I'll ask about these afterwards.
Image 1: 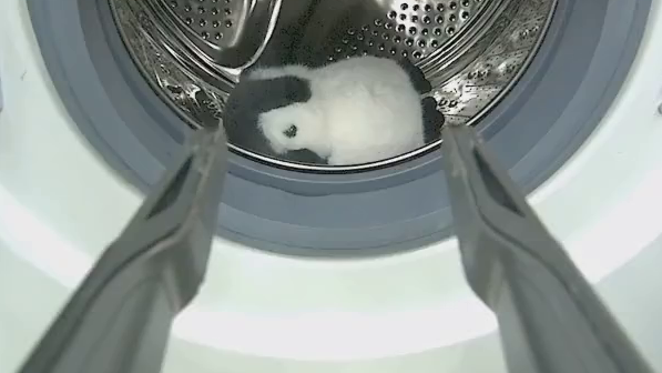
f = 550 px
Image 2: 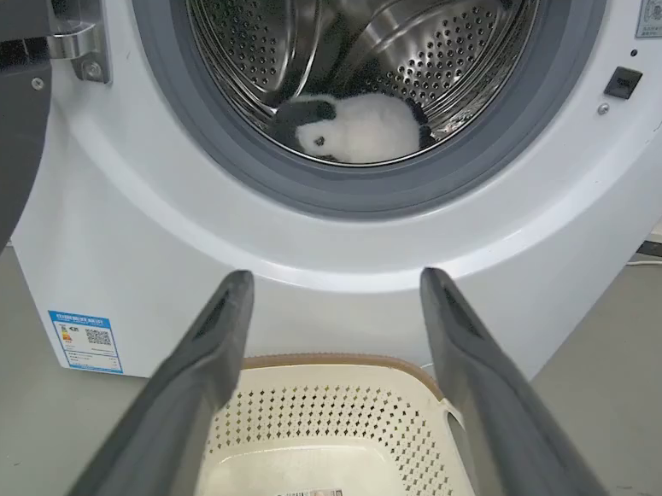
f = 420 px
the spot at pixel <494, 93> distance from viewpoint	37.5 centimetres.
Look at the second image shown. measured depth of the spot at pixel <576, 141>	35.2 centimetres.
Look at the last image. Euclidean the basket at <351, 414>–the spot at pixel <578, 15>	47.1 centimetres.
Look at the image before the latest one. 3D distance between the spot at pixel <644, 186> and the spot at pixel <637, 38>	10.7 centimetres.
